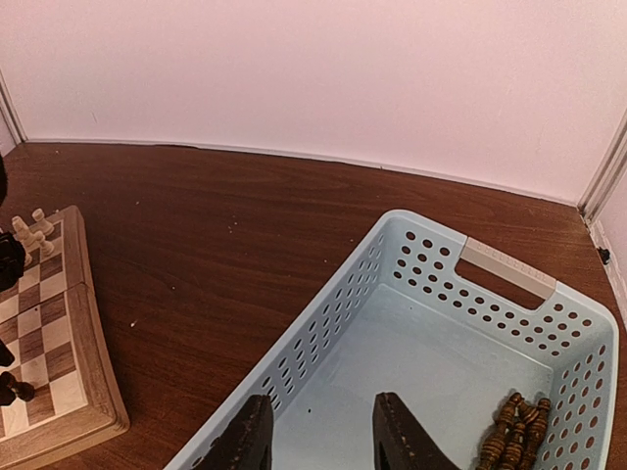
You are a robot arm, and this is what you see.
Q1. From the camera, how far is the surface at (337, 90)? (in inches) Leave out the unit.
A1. 16.2

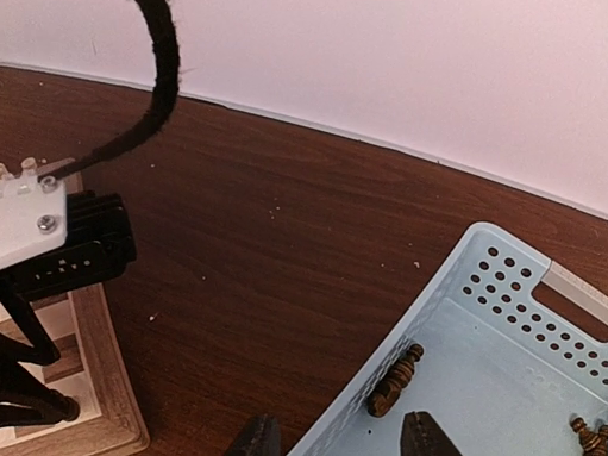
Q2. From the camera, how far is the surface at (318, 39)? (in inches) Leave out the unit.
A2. 16.9

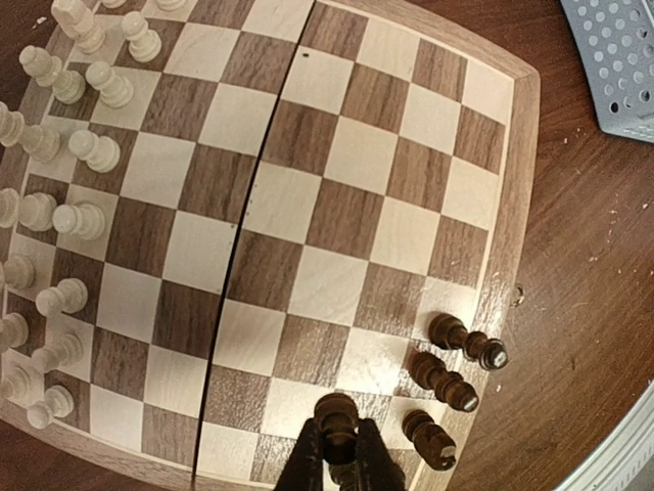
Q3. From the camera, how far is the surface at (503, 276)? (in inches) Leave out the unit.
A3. 6.6

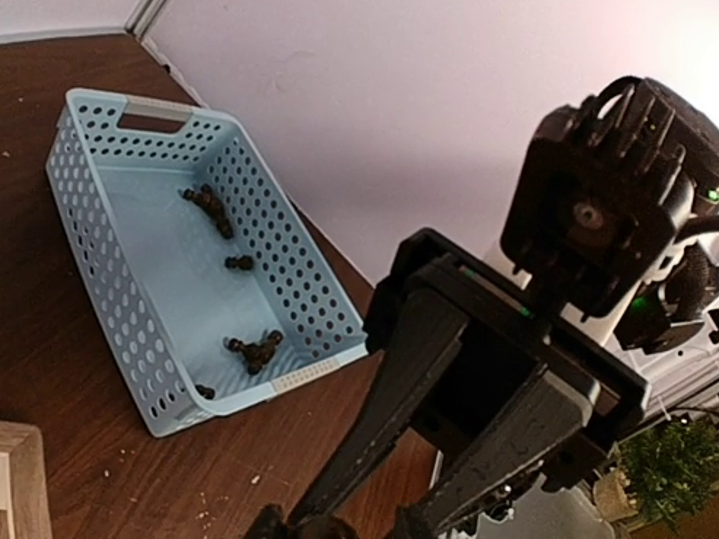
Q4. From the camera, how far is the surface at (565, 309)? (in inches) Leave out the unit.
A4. 6.0

